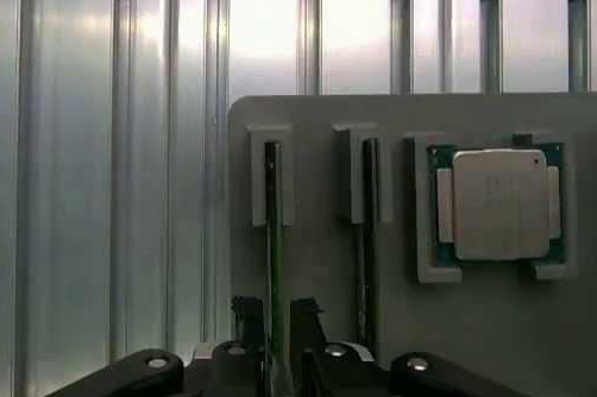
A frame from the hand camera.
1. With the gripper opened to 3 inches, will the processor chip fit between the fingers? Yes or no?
Yes
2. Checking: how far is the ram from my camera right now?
6.7 inches
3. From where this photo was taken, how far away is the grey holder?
7.7 inches
